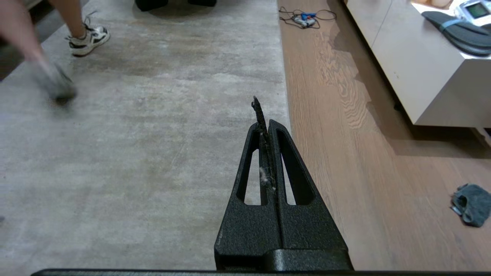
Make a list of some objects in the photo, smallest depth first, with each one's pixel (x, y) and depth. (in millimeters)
gray cloth: [471, 202], 824 mm
white cabinet: [436, 84], 849 mm
gray rug: [139, 171], 905 mm
white sneaker: [95, 37], 1391 mm
white electronic device: [310, 22], 1714 mm

